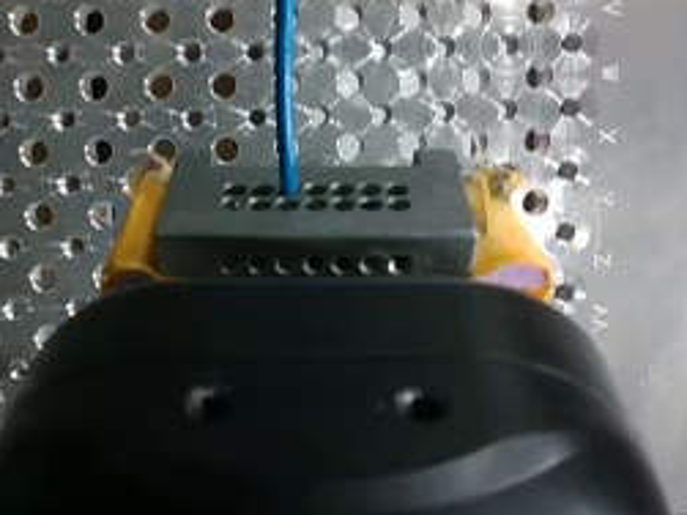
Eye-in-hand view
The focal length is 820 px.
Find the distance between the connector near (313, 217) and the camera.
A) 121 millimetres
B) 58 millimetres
A
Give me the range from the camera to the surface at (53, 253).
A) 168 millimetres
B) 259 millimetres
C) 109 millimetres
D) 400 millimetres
B
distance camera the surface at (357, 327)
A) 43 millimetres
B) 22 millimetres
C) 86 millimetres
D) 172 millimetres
C
